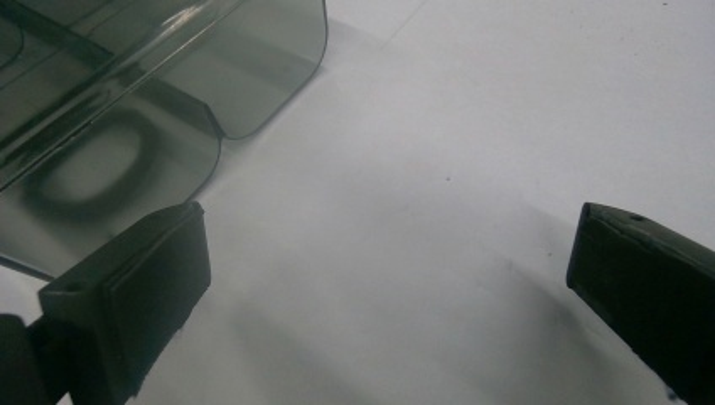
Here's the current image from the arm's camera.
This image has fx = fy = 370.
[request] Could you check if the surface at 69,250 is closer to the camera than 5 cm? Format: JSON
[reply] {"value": false}
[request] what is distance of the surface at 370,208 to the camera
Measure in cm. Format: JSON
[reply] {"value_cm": 12}
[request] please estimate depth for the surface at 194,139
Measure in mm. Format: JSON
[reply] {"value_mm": 111}
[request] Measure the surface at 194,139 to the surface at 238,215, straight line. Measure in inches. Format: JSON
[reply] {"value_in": 1}
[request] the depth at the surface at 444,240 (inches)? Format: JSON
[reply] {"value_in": 4}
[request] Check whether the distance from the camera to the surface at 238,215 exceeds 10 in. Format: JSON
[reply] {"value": false}
